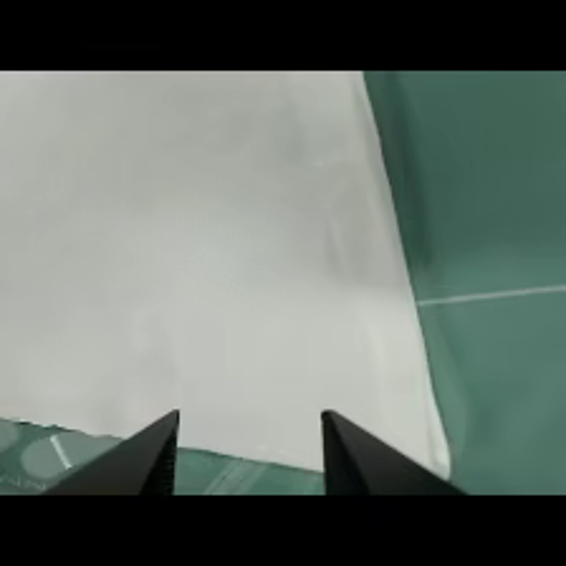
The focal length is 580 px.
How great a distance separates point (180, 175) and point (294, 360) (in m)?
0.085

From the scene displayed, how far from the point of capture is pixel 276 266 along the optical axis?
8.53 inches

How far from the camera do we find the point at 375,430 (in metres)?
0.229

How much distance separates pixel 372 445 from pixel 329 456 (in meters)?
0.024

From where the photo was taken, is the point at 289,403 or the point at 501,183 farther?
the point at 289,403

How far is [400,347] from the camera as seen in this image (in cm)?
20.5

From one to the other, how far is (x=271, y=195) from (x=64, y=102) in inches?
3.96

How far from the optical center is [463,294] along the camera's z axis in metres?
0.183

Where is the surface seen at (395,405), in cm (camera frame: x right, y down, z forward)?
(5.6, 3.4, 21.8)

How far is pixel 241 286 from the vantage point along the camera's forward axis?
0.231 meters

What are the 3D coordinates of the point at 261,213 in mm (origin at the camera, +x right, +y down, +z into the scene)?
(6, -37, 209)

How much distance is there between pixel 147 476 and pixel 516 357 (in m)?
0.119

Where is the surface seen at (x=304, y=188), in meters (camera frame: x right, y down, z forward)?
(0.020, -0.043, 0.195)

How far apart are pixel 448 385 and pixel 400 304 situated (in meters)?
0.034

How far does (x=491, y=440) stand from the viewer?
0.666 feet

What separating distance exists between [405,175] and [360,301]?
4.8cm

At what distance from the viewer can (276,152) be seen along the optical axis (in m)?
0.194

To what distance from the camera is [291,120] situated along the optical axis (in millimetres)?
186

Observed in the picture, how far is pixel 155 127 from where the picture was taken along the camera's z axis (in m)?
0.218

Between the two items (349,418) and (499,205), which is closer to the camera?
(499,205)
